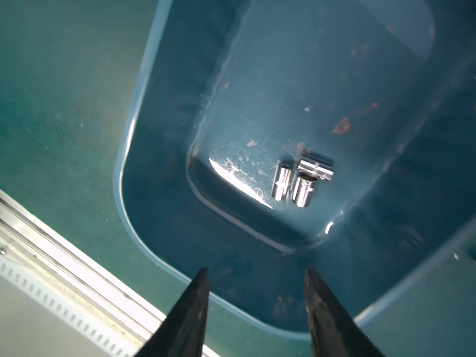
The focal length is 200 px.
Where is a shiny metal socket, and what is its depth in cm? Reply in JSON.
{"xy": [280, 184], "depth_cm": 16.2}
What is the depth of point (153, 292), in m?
0.236
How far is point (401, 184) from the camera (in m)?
0.132
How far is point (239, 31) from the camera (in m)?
0.138
